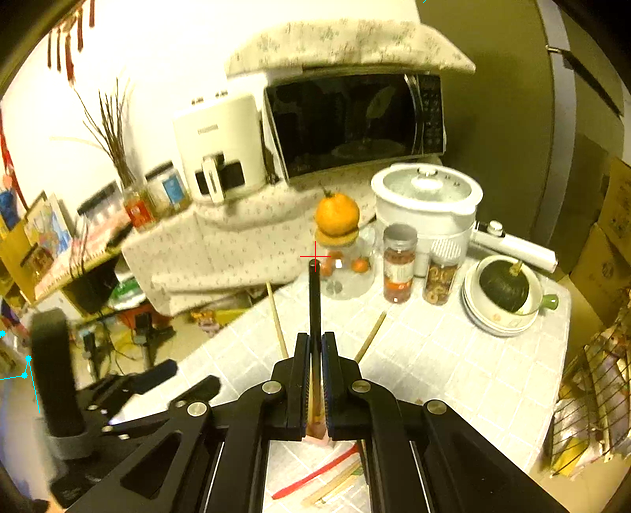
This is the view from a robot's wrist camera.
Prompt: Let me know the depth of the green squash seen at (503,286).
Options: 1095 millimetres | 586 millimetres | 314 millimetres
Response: 314 millimetres

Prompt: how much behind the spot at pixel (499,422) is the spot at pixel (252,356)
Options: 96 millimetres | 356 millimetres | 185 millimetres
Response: 185 millimetres

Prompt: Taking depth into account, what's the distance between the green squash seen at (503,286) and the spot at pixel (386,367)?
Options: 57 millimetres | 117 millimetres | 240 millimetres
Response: 240 millimetres

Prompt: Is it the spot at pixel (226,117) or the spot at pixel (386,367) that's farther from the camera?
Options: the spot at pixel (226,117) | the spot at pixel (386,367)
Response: the spot at pixel (226,117)

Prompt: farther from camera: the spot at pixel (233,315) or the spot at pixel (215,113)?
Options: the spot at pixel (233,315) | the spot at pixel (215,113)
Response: the spot at pixel (233,315)

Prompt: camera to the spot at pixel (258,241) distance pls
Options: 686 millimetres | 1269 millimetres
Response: 686 millimetres

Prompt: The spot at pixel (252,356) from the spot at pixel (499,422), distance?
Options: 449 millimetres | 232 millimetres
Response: 449 millimetres

